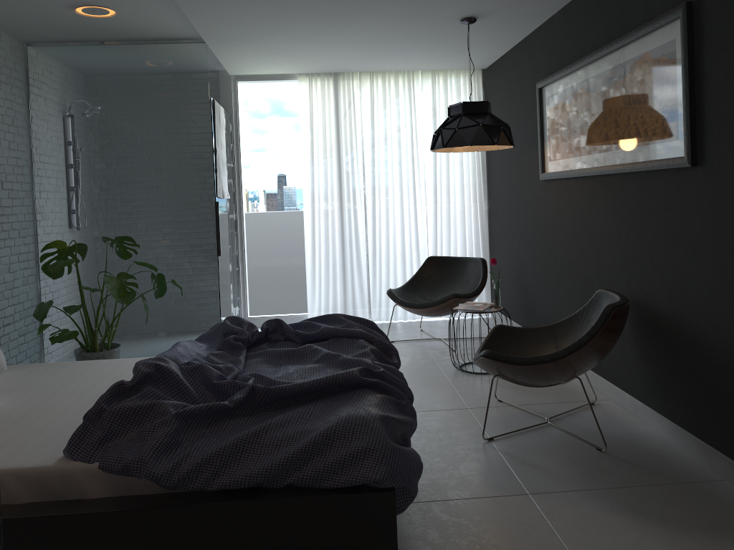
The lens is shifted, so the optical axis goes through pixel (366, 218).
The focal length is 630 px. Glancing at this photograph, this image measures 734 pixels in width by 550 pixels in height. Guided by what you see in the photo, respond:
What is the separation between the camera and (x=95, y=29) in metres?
4.59

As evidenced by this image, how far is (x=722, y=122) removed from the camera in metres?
2.61

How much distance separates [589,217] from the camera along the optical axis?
3958mm

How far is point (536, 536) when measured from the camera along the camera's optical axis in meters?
2.30

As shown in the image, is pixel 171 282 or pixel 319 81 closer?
pixel 171 282

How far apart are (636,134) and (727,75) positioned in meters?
0.75

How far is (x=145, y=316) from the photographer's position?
16.5ft

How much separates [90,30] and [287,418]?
3.65 meters

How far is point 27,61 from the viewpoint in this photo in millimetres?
4920

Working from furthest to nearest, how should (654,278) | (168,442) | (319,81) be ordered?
(319,81) → (654,278) → (168,442)

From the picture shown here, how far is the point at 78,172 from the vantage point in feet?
16.3

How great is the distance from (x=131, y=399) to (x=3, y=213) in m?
2.99

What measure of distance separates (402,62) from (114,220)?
2.85 metres

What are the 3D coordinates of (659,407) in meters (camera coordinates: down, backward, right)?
(0.96, -3.21, 1.48)

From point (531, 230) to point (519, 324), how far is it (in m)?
0.92

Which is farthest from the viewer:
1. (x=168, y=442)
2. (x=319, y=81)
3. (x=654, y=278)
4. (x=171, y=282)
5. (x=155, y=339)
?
(x=319, y=81)

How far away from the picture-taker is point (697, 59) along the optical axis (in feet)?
9.08

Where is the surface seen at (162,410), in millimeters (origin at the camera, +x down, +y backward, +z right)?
(648, -2134, -690)

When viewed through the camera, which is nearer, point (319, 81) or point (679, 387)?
point (679, 387)

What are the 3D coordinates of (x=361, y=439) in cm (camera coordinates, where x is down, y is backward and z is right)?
(71, -204, -2)

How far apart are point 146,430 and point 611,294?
8.14 ft

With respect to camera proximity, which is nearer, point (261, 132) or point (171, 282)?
point (171, 282)

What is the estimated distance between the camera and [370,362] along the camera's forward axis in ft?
8.52
